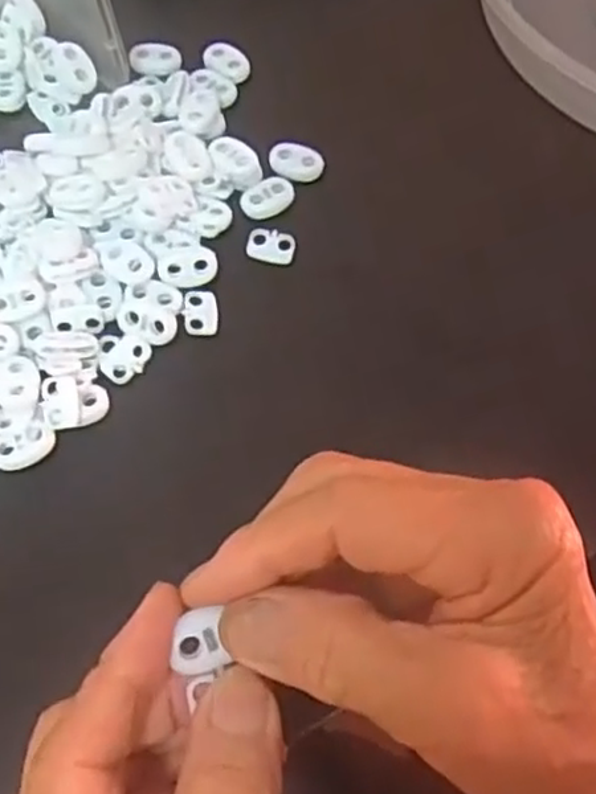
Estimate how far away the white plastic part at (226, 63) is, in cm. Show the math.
Opposite edges: (205, 49), (250, 73)
True size: about 2.3 cm
Size in pixels = sqrt((250 - 205)^2 + (73 - 49)^2) = 51 px
Focal length: about 850 px
Depth = focal length * true size / size in pixels = 850 * 2.3 / 51 = 38.3 cm
